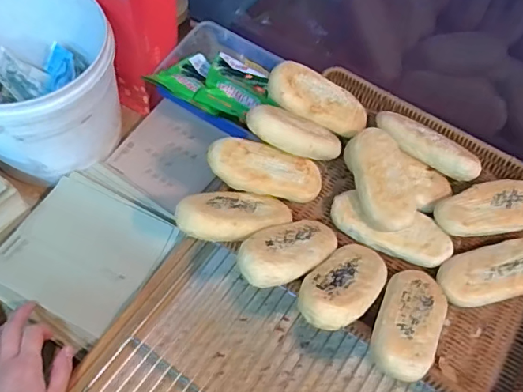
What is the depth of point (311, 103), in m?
0.637
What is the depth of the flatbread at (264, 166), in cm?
59.8
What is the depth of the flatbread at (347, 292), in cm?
52.9
